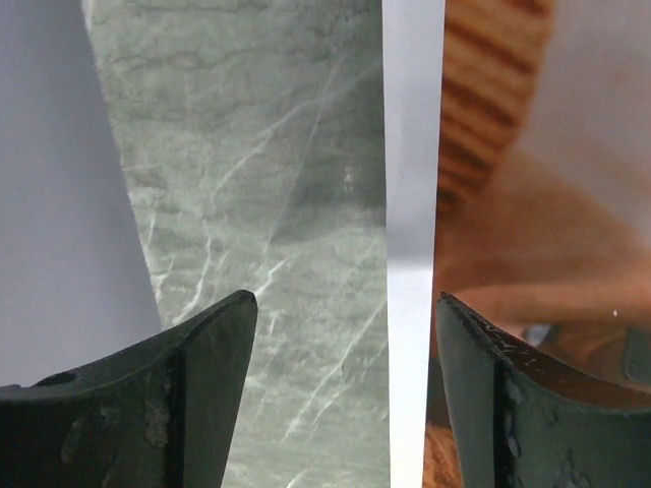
Q1. Looking at this photo, what's the depth of point 375,446, in cm? Reply in plain English.
A1. Roughly 22.7 cm from the viewpoint.

Q2. Quick one: how much further out is point 118,332 than point 454,176, in cm? Reply in plain English.
A2. 6.7 cm more distance.

Q3. From the camera, how far is point 61,140, in cm? Reply in plain English.
A3. I'd estimate 15.8 cm.

Q4. Point 454,176 from point 290,438, distance, in cm? Reply in plain English.
A4. That's roughly 17.4 cm.

Q5. Which one's further back, point 101,341 or point 290,438? Reply in plain English.
A5. It would be point 290,438.

